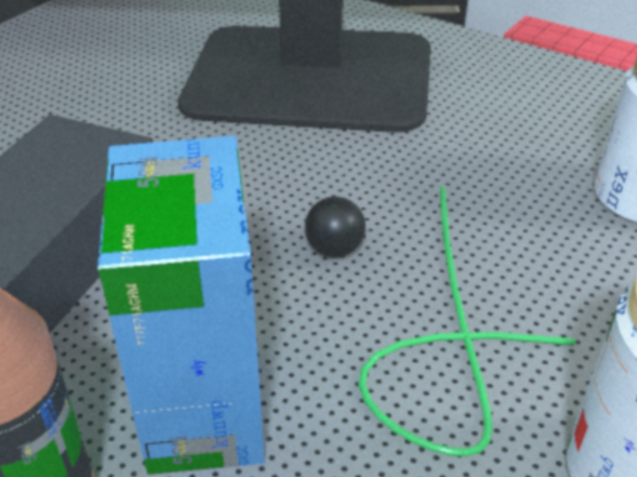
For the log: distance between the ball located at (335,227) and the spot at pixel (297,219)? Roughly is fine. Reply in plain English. ~0.07 meters
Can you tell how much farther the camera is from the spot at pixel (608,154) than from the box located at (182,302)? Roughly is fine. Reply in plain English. 0.24 meters, approximately.
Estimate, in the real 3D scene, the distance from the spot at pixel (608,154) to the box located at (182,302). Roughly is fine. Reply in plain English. 0.37 meters
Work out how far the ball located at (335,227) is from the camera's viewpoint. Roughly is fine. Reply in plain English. Depth: 0.54 meters.
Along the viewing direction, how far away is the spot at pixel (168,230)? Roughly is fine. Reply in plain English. 0.35 meters, roughly.
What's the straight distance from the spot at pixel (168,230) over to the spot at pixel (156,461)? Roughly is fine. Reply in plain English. My estimate is 0.15 meters.
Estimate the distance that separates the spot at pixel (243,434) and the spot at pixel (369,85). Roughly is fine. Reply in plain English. Looks like 0.41 meters.
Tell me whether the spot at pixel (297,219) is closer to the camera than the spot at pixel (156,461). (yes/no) No.
